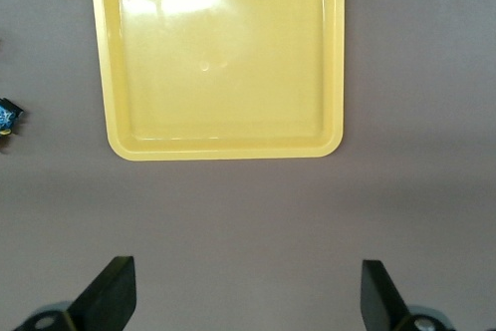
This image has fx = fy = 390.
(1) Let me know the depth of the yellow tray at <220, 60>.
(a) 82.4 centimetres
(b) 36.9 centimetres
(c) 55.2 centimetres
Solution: c
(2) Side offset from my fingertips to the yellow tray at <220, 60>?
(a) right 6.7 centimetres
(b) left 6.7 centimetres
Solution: b
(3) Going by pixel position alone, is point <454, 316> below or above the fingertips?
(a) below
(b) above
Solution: a
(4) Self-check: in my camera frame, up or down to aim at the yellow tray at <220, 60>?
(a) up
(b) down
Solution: a
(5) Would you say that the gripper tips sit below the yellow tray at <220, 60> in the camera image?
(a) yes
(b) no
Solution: a
